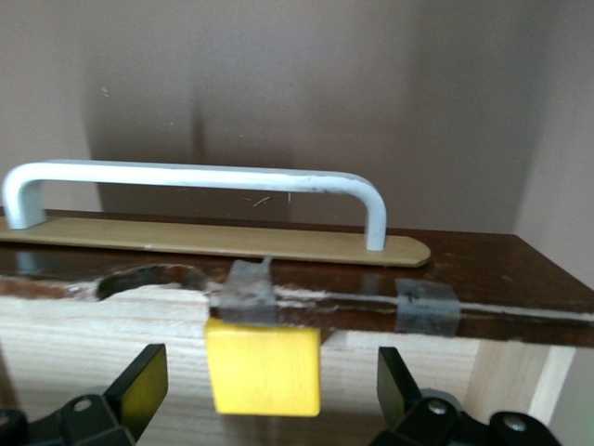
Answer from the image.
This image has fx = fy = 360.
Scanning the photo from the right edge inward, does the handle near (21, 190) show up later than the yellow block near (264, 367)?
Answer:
yes
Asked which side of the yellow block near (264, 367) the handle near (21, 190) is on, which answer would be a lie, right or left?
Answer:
right
